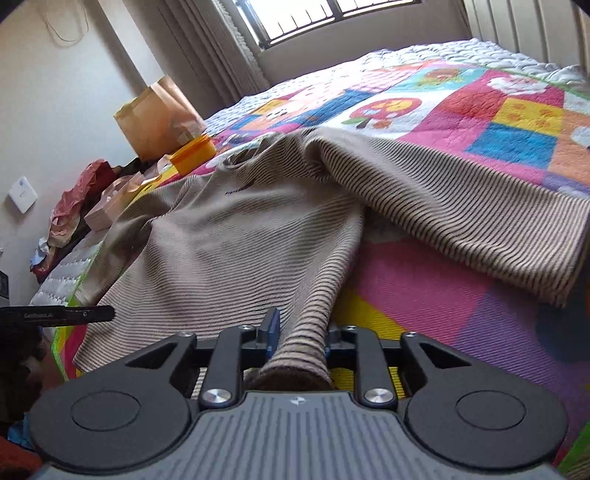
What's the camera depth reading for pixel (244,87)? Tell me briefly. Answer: Depth: 205.5 centimeters.
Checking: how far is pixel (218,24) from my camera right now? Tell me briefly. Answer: The depth is 162.5 centimeters.
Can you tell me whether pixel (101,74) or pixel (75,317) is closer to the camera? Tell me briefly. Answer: Looks like pixel (75,317).
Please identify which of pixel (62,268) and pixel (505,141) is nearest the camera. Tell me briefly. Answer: That would be pixel (505,141).
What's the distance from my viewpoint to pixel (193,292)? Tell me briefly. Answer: About 23.6 centimeters.
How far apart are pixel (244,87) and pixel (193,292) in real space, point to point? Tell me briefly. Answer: Roughly 234.4 centimeters in a straight line.
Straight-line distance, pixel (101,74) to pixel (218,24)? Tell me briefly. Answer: It comes to 103.3 centimeters.
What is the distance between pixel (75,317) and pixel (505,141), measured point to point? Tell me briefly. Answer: That's roughly 49.3 centimeters.
